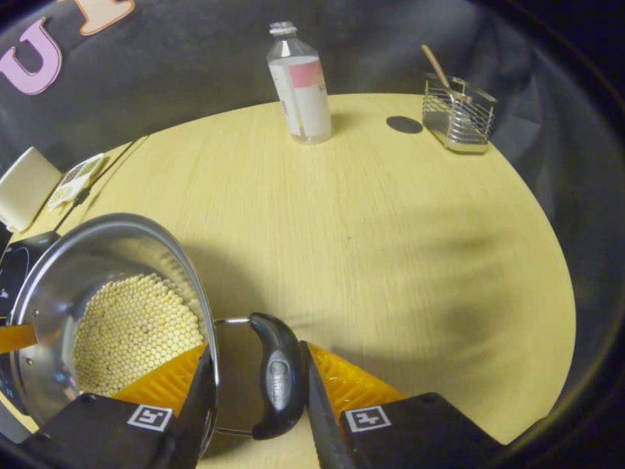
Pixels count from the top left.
larger camera distance the bottle at (x=300, y=87) or the pot at (x=107, y=272): bottle
larger camera distance the spot at (x=87, y=309) or the spot at (x=159, y=169): spot at (x=159, y=169)
larger camera distance the spot at (x=325, y=118) or the spot at (x=171, y=309): spot at (x=325, y=118)
